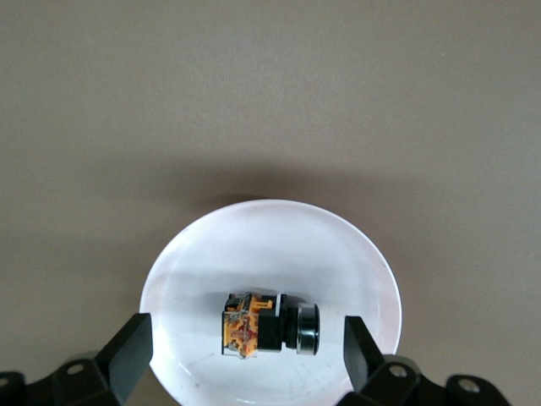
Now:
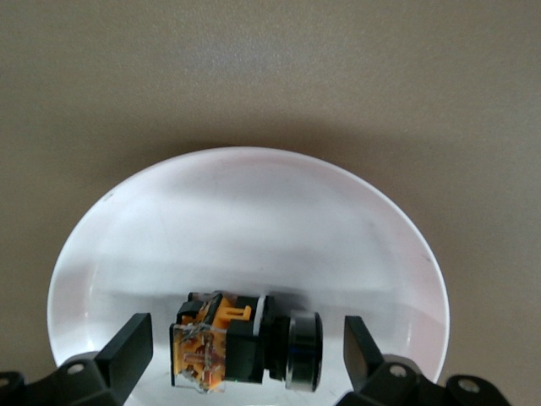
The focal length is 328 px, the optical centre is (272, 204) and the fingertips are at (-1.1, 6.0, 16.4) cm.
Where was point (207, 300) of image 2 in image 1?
[242, 298]
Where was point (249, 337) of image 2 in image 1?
[273, 318]
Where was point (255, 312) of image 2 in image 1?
[275, 303]
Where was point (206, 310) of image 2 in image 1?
[243, 304]
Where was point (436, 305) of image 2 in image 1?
[392, 296]
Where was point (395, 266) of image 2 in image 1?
[364, 271]
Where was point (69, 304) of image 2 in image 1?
[153, 300]
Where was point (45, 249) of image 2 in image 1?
[140, 259]
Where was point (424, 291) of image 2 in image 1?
[384, 288]
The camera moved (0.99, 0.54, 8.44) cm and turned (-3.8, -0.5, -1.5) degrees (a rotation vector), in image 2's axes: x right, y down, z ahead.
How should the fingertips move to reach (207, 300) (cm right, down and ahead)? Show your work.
Same point in image 1: (242, 298)
Lens distortion: small
Corrected for the turn = (242, 298) rotated by (3.8, 0.5, 1.5) degrees = (243, 274)
Shift in x = 243 - 207 = 36 px
Pixels from centre = 243 - 272 = -29 px
Depth = (focal length * move right - pixels from centre * move ahead) / shift = (328 * 0.99 - (-29) * 8.44) / 36 = (324.72 - (-244.76)) / 36 = 569.48 / 36 = 15.8 cm
Right of the camera = (x - centre x) * depth / focal length = (207 - 272) * 15.8 / 328 = -3.1 cm
Down from the camera = (y - centre y) * depth / focal length = (300 - 204) * 15.8 / 328 = 4.6 cm
From the fingertips = (right, down, depth) - fingertips = (-3.1, 4.6, 15.8) - (-1.1, 6.0, 16.4) = (-2.0, -1.4, -0.6) cm
Between the fingers? maybe
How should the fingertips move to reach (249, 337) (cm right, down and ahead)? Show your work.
Same point in image 1: (273, 318)
Lens distortion: small
Corrected for the turn = (273, 318) rotated by (3.8, 0.5, 1.5) degrees = (273, 294)
Shift in y = 294 - 337 = -43 px
Pixels from centre = 294 - 204 = 90 px
Depth = (focal length * move down - pixels from centre * move ahead) / shift = (328 * 0.54 - 90 * 8.44) / (-43) = (177.12 - 759.6) / (-43) = -582.48 / (-43) = 13.5 cm
Right of the camera = (x - centre x) * depth / focal length = (249 - 272) * 13.5 / 328 = -0.9 cm
Down from the camera = (y - centre y) * depth / focal length = (337 - 204) * 13.5 / 328 = 5.5 cm
From the fingertips = (right, down, depth) - fingertips = (-0.9, 5.5, 13.5) - (-1.1, 6.0, 16.4) = (0.2, -0.5, -2.9) cm
Between the fingers? maybe
